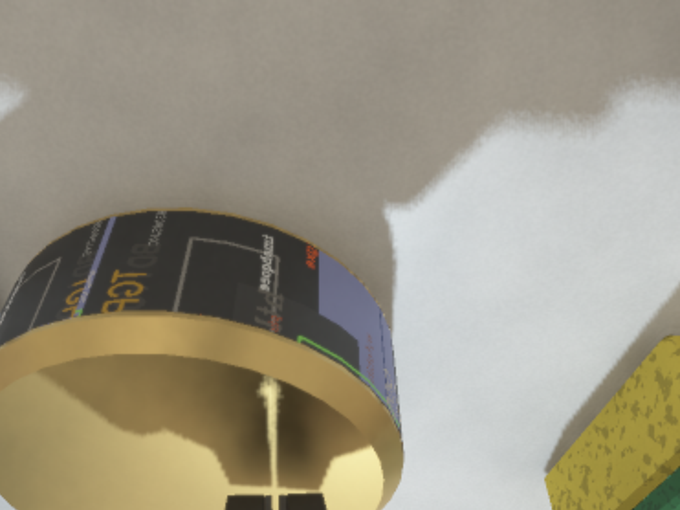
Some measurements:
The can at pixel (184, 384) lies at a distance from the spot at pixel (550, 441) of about 4.3 inches.
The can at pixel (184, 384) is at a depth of 3.9 inches.
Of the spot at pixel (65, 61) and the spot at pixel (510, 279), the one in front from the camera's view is the spot at pixel (65, 61).
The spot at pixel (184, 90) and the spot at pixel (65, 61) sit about 0.7 inches from each other.
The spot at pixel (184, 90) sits 4.2 inches from the camera.
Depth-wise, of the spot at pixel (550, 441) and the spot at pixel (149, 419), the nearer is the spot at pixel (149, 419).
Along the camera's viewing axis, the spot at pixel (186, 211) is 4.5 inches out.
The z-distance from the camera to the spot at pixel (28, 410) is 4.1 inches.
